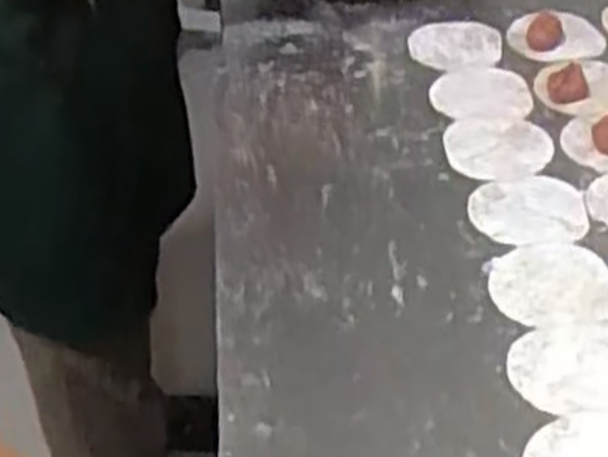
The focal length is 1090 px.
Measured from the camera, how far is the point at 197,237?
142.8 centimetres

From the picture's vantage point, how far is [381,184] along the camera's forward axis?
808mm

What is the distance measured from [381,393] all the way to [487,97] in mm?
313

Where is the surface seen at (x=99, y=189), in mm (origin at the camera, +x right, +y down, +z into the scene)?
(-235, -46, 1247)

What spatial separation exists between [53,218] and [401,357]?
0.66 metres

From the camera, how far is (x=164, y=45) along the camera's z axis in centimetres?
119.1

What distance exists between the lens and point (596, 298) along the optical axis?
0.70m

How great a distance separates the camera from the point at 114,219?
1.26 meters

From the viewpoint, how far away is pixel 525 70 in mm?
911

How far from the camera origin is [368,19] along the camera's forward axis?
100.2 cm

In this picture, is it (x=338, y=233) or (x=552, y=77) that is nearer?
(x=338, y=233)

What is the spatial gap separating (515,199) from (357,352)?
18.0 centimetres

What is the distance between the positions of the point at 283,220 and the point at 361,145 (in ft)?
0.28

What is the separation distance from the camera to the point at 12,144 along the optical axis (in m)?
1.19

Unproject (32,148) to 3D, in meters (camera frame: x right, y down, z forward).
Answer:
(-0.301, -0.089, 1.198)

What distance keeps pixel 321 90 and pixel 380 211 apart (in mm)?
180

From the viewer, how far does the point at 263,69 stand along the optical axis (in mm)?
959

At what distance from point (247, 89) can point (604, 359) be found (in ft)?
1.34

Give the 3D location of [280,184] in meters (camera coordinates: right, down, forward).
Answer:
(-0.018, -0.036, 0.854)
